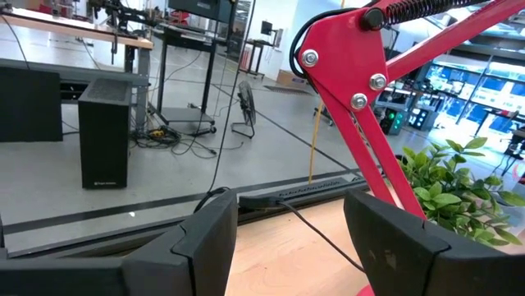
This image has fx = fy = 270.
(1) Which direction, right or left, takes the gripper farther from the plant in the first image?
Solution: left
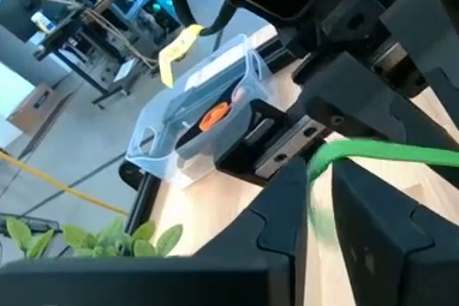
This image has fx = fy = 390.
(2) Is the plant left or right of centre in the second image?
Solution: left
